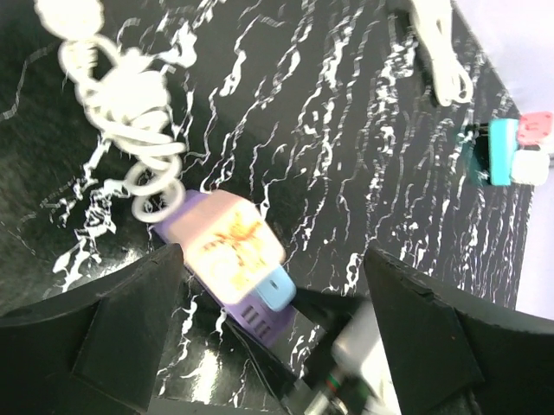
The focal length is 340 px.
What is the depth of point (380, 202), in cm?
46.9
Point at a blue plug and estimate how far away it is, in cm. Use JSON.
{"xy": [279, 292], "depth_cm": 26.8}
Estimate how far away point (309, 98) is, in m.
0.392
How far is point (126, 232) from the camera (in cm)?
27.4
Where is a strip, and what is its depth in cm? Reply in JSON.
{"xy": [252, 316], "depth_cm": 30.8}
